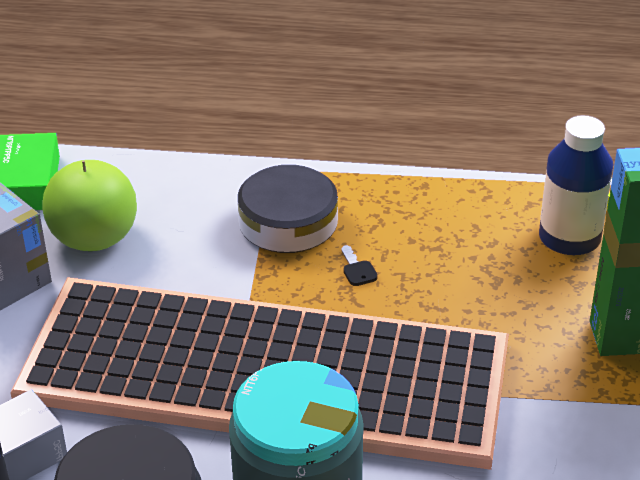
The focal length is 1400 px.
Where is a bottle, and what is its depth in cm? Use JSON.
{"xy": [576, 189], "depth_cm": 112.8}
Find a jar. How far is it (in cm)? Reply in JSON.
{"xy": [296, 425], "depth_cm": 85.7}
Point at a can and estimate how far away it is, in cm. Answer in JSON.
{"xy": [287, 208], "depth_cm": 116.7}
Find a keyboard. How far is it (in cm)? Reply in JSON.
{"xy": [231, 339], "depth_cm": 107.5}
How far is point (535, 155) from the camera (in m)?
2.58
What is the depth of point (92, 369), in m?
1.05
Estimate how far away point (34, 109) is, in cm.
270.6
